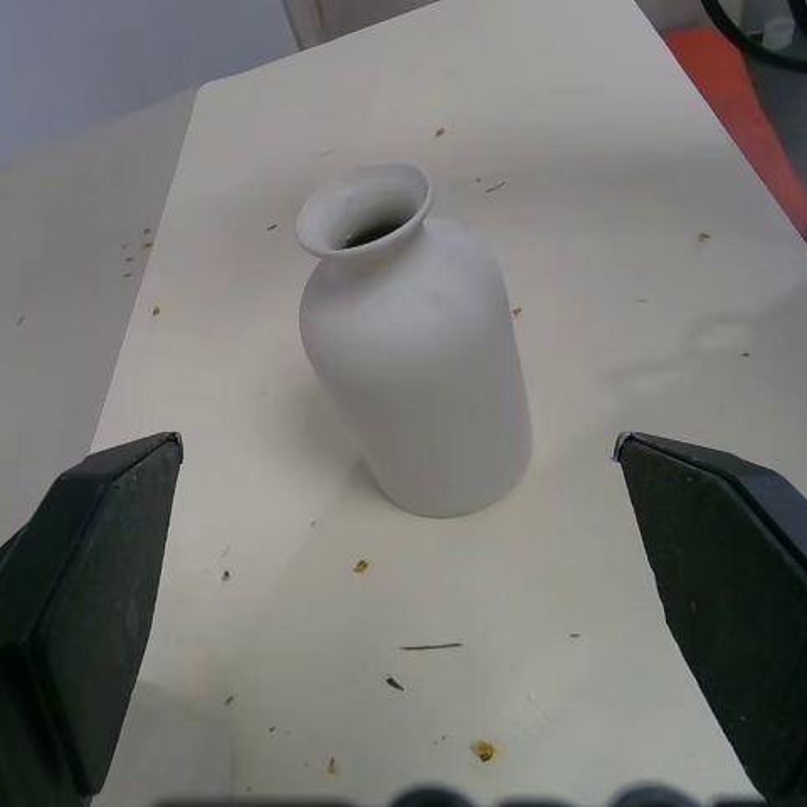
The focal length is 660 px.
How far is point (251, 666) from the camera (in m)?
0.279
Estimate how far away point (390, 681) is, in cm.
25.5
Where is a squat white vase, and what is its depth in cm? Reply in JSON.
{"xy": [407, 327], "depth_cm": 21.5}
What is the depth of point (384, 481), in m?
0.287
